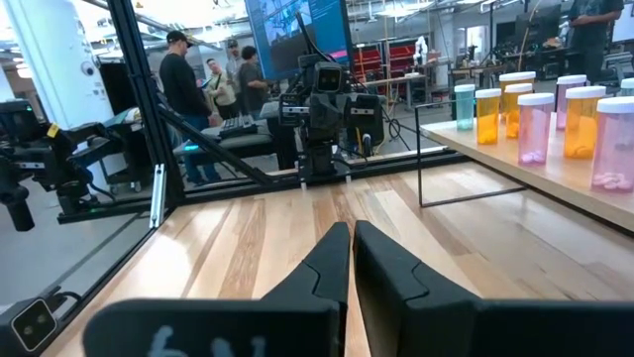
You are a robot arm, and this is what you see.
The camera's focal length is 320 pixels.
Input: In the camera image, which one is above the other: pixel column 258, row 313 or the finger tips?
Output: the finger tips
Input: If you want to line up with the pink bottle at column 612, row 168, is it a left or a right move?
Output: right
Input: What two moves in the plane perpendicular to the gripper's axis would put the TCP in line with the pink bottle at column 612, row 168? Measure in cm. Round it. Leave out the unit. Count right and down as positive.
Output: (28, 5)
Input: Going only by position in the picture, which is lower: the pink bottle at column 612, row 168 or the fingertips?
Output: the fingertips
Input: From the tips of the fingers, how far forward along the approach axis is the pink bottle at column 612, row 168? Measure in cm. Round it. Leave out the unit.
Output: 20
